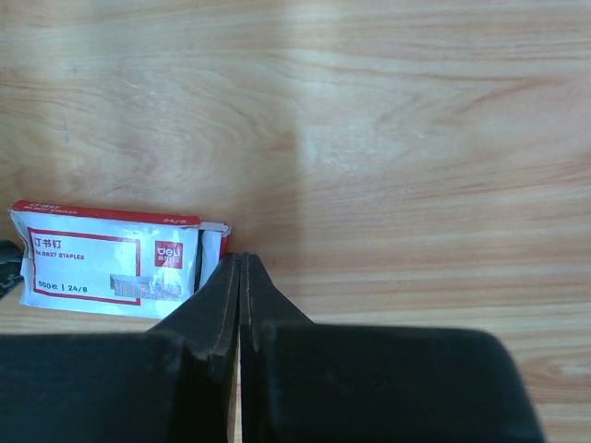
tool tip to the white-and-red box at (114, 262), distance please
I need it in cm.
4.0cm
